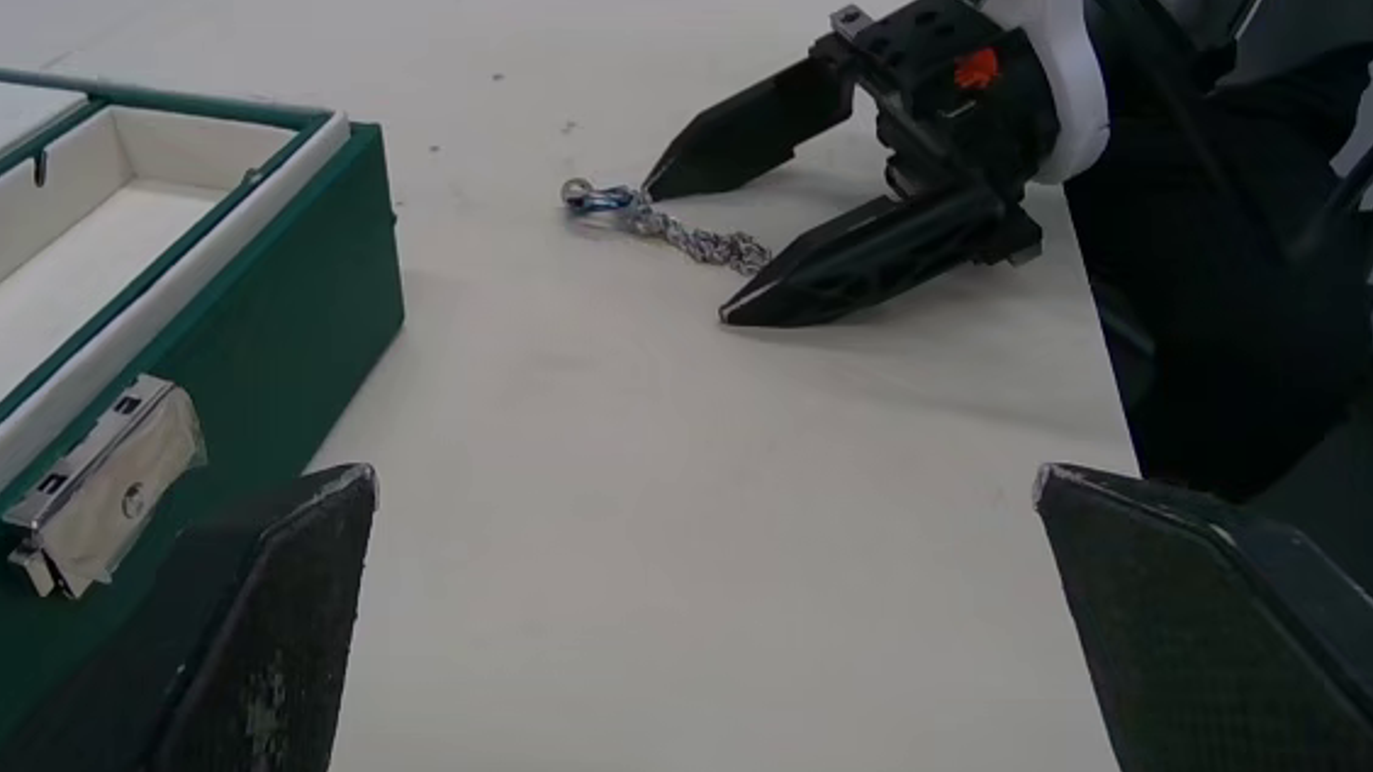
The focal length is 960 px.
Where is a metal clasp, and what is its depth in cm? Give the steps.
Position in the image: (83, 512)
Edge pixels: (29, 576), (191, 407)
Size in the image = √((191 - 29)² + (576 - 407)²) = 234 px
Real size ≈ 3.5 cm
Depth = focal length · real size / size in the image = 960 · 3.5 / 234 = 14.4 cm
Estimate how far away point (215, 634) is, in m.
0.064
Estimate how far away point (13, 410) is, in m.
0.136
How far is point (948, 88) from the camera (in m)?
0.252
